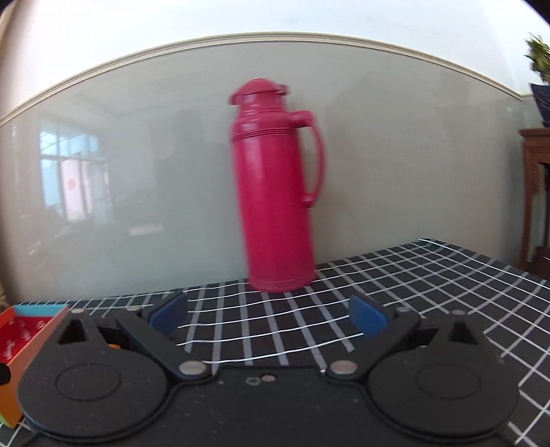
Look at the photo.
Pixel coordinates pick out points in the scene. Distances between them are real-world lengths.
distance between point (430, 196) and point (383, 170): 17.5 centimetres
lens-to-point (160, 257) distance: 52.2 centimetres
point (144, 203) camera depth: 50.0 centimetres
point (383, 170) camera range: 56.5 centimetres
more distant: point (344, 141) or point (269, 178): point (344, 141)
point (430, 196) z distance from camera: 59.7 centimetres
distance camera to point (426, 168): 58.3 centimetres
